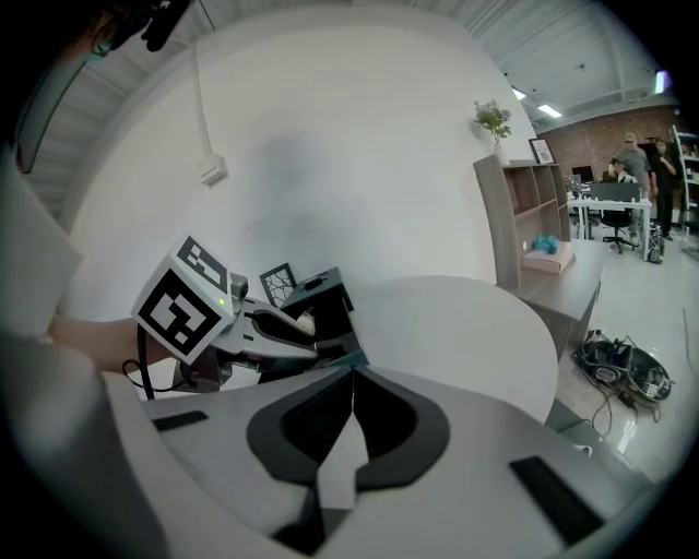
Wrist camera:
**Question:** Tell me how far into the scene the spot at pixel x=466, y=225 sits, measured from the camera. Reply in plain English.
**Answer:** From where the picture was taken, the spot at pixel x=466, y=225 is about 0.604m away.

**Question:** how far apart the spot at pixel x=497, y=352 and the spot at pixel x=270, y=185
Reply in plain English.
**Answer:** The real-world distance between the spot at pixel x=497, y=352 and the spot at pixel x=270, y=185 is approximately 0.673m.

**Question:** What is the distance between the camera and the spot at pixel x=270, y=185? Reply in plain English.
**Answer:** Looking through the camera, the spot at pixel x=270, y=185 is about 0.474m away.

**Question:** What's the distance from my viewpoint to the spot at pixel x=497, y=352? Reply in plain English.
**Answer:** The camera's distance to the spot at pixel x=497, y=352 comes out to 0.130m.

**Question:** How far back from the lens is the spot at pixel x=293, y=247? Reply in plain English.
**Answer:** Along the camera's viewing axis, the spot at pixel x=293, y=247 is 0.529m out.

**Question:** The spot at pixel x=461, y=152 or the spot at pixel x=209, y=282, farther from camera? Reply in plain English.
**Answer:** Seen from the camera, of the spot at pixel x=461, y=152 and the spot at pixel x=209, y=282 the further one is the spot at pixel x=461, y=152.

